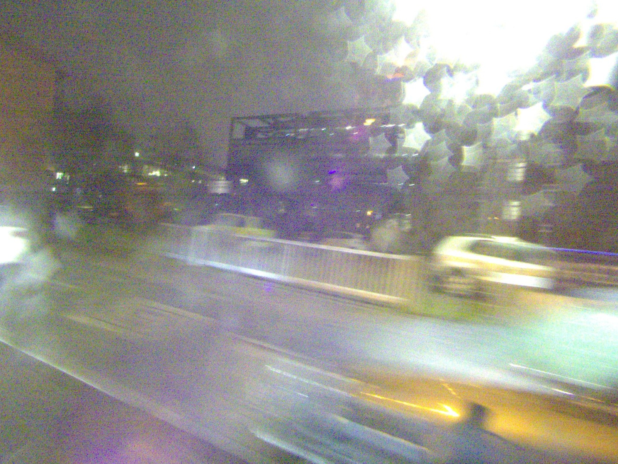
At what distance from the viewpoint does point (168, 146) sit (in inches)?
2244

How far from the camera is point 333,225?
49.8 m

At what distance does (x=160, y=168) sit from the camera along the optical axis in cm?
5623

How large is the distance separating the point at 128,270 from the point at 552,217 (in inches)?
1582

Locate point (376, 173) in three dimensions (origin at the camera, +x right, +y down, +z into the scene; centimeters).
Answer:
(812, -681, 4683)

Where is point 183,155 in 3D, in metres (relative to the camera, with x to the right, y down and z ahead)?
(-17.27, -10.05, 51.48)

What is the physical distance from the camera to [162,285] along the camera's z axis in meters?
7.75

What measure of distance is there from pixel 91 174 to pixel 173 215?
3609mm

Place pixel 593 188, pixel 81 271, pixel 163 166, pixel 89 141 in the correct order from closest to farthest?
pixel 81 271, pixel 89 141, pixel 593 188, pixel 163 166

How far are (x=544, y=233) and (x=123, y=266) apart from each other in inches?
1583

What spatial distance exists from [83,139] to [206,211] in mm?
5964

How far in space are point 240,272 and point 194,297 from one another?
3.19 m

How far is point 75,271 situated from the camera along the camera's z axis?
8240 millimetres

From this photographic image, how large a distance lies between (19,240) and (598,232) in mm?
43304

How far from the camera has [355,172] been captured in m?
48.3

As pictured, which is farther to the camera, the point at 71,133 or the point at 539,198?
the point at 539,198

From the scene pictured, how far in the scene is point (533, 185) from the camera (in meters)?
38.5

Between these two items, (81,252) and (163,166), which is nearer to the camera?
(81,252)

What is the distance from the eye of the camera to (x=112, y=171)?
14815mm

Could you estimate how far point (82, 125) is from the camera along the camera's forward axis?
15.8 metres

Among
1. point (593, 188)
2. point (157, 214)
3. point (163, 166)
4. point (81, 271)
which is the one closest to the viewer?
point (81, 271)

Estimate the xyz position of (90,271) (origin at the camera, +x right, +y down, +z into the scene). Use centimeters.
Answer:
(-493, 85, 833)
